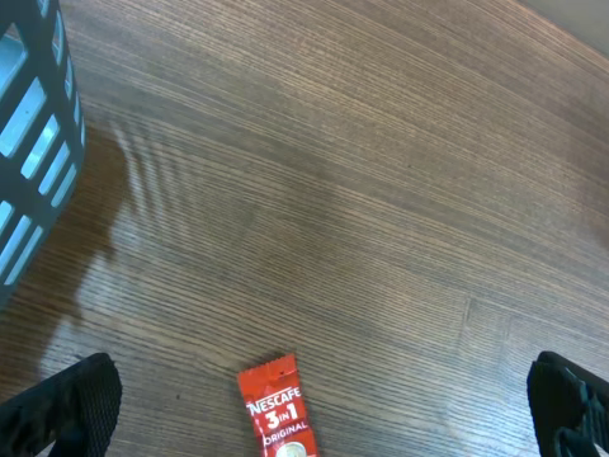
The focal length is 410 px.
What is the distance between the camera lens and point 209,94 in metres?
0.270

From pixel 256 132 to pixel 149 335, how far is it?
0.459 feet

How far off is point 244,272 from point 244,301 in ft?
0.057

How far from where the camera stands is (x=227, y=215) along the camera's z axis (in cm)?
25.6

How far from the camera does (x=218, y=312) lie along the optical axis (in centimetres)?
24.2

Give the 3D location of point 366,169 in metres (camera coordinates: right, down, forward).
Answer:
(0.044, -0.042, 0.288)

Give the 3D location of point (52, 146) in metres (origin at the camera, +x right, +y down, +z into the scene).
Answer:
(-0.107, -0.035, 0.181)

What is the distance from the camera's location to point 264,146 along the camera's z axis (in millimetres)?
272

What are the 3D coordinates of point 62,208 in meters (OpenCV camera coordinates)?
(-0.133, -0.011, 0.233)

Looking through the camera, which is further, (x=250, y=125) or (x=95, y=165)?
(x=250, y=125)

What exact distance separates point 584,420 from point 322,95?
25.8cm

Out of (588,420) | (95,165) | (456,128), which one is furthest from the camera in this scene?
(456,128)

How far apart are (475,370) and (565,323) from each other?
0.303 ft

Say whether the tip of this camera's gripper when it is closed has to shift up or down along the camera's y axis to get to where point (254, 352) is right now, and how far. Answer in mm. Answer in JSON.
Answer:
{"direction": "down", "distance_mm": 38}

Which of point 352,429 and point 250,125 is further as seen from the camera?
point 250,125

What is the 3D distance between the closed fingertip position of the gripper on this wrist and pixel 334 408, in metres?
0.171

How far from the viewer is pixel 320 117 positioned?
0.944 ft

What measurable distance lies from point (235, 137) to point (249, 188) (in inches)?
1.37

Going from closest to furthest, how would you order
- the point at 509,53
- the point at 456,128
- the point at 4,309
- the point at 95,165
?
the point at 4,309 < the point at 95,165 < the point at 456,128 < the point at 509,53

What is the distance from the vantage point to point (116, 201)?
0.241 metres

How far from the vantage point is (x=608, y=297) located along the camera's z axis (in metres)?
0.324

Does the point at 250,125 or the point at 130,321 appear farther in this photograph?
the point at 250,125

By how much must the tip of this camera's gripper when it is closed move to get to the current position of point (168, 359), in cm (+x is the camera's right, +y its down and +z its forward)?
(-7.9, 3.8, 13.5)

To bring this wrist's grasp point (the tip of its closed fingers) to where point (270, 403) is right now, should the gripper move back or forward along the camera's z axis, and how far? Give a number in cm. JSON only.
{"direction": "forward", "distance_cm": 13.6}

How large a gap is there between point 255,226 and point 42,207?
11.1cm

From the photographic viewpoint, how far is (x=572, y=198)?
0.336 meters

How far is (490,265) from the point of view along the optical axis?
0.300 m
